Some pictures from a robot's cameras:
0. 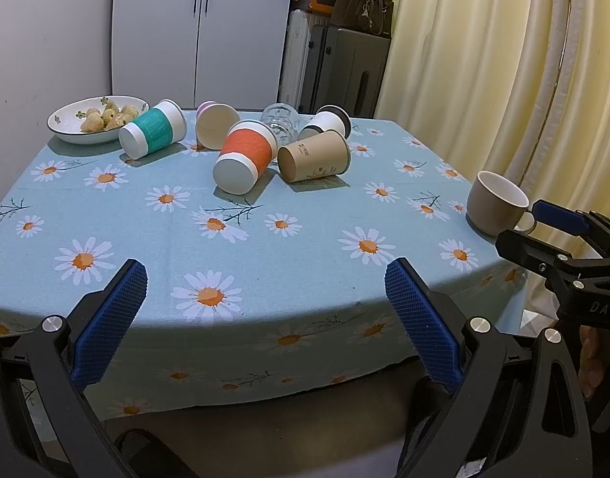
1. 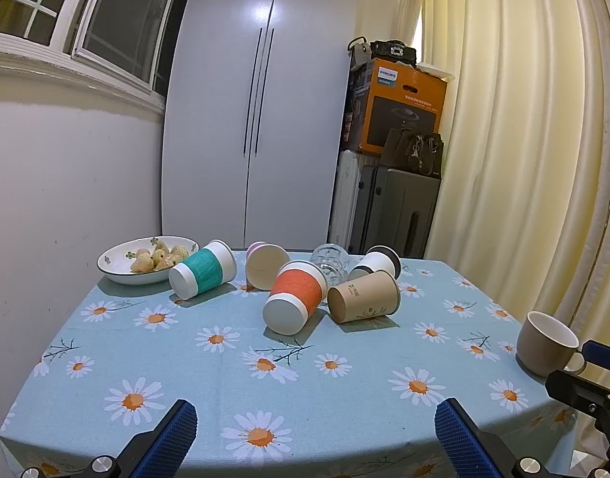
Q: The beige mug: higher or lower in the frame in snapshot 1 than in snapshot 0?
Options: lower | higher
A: lower
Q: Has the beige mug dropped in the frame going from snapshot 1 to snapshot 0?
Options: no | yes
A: no
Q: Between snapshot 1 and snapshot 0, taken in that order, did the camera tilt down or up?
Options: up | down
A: down
